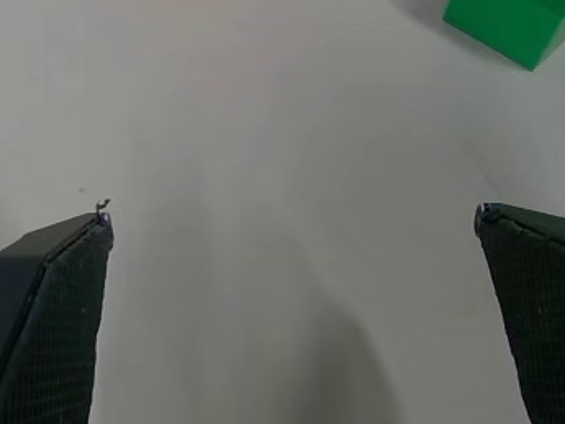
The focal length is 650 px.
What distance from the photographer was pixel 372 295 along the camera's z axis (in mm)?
133

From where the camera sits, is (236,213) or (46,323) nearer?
(46,323)

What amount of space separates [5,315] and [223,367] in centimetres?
6.0

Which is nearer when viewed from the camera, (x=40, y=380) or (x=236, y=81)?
(x=40, y=380)

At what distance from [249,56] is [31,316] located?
0.121 meters

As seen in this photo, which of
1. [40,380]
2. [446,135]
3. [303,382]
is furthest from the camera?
[446,135]

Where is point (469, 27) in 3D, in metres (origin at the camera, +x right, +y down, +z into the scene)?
(0.053, -0.053, 0.189)

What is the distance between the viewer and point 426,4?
20.0 cm

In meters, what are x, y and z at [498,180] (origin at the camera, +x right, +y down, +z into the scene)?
(0.052, -0.008, 0.159)

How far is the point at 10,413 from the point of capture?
60 mm

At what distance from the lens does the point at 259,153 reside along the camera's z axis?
0.152 meters

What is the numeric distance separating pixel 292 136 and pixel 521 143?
0.060 meters

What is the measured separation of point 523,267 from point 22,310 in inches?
2.54

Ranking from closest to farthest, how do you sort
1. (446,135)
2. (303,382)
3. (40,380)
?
(40,380)
(303,382)
(446,135)

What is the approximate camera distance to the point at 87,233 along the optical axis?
0.090 metres

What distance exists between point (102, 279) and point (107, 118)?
65 millimetres

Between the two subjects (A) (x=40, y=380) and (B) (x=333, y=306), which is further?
(B) (x=333, y=306)

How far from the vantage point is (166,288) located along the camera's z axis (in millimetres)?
127

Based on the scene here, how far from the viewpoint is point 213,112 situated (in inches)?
6.21

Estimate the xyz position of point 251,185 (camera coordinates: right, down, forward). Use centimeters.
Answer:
(-0.7, -0.6, 14.6)

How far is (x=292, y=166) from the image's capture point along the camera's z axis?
0.151 m

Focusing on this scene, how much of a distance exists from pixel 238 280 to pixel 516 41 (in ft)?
0.357

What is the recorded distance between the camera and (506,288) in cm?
9.6
